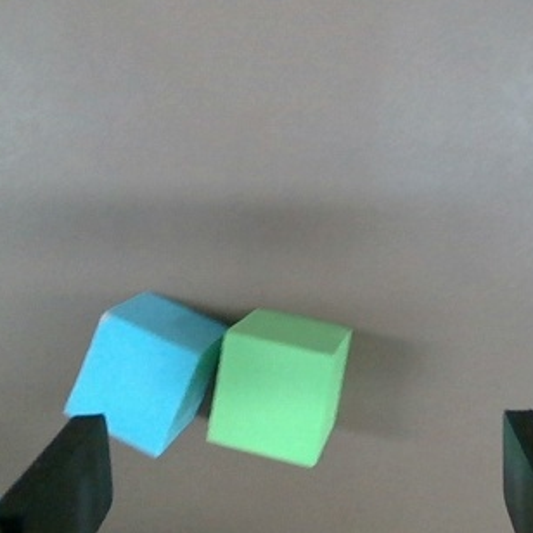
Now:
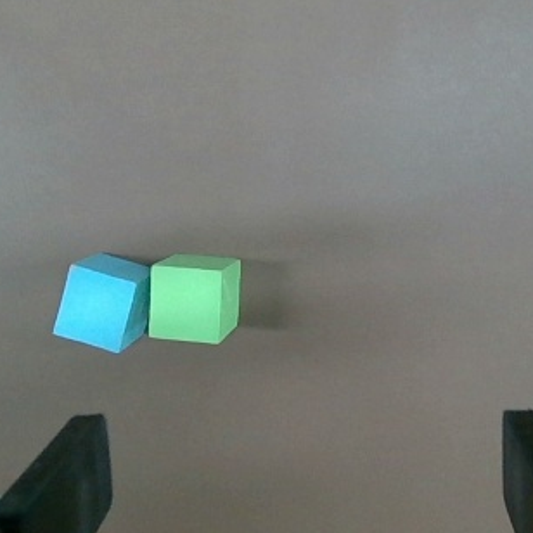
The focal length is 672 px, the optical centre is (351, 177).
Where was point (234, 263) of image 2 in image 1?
[343, 338]
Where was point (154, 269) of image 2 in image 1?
[229, 338]
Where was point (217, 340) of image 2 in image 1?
[307, 460]
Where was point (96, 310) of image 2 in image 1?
[132, 390]
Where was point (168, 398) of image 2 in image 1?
[218, 515]
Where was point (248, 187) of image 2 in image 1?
[375, 225]
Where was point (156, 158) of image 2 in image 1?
[245, 164]
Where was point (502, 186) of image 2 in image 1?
out of view
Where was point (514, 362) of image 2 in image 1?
out of view
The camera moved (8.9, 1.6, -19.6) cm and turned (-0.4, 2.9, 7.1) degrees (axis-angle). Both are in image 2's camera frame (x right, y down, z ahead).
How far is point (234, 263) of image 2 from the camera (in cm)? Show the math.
Same point in image 1: (343, 338)
Lens distortion: small
Corrected for the turn = (343, 338) rotated by (0.4, -2.9, -7.1) degrees = (329, 335)
Parallax in x = 329 - 234 = 95 px
Pixels from centre = 329 - 351 = -22 px
Depth = (focal length * move right - pixels from centre * move ahead) / parallax = (672 * 8.9 - (-22) * (-19.6)) / 95 = (5980.8 - 431.2) / 95 = 5549.6 / 95 = 58.4 cm
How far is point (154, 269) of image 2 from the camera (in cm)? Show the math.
Same point in image 1: (229, 338)
Lens distortion: small
Corrected for the turn = (229, 338) rotated by (0.4, -2.9, -7.1) degrees = (215, 351)
Parallax in y = 351 - 269 = 82 px
Pixels from centre = 351 - 177 = 174 px
Depth = (focal length * move down - pixels from centre * move ahead) / parallax = (672 * 1.6 - 174 * (-19.6)) / 82 = (1075.2 - (-3410.4)) / 82 = 4485.6 / 82 = 54.7 cm
